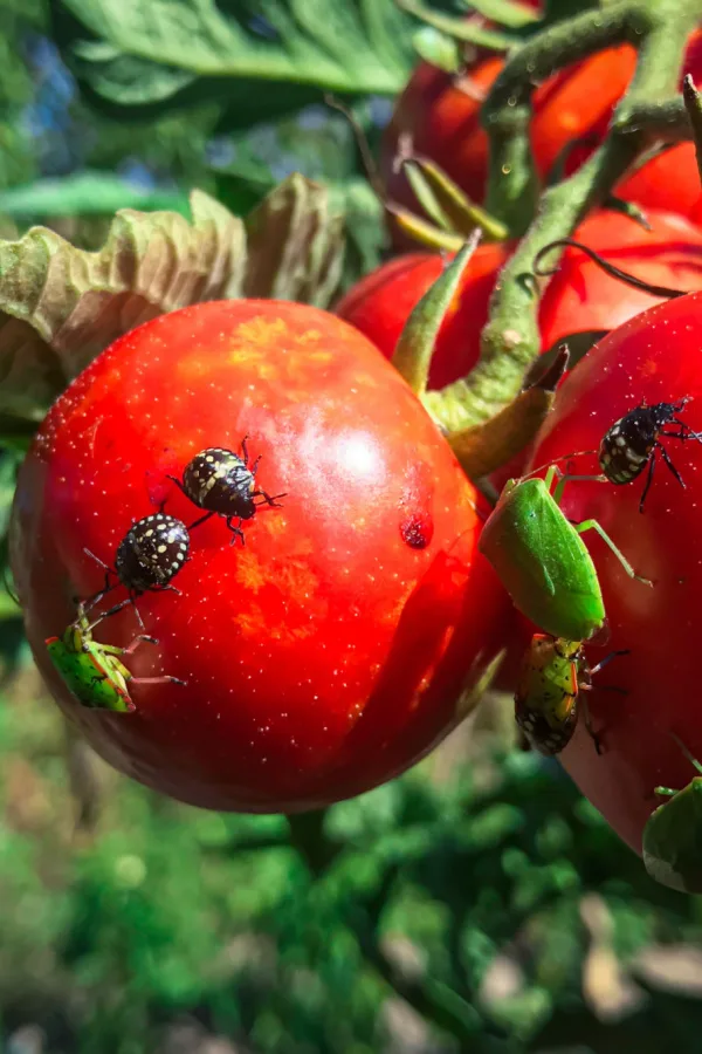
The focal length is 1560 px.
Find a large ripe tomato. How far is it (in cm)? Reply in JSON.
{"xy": [303, 575], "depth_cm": 13.3}
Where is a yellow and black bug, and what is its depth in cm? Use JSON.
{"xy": [555, 692], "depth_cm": 13.0}
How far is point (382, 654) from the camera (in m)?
0.137
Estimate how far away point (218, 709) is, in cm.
13.6
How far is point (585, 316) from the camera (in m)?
0.153
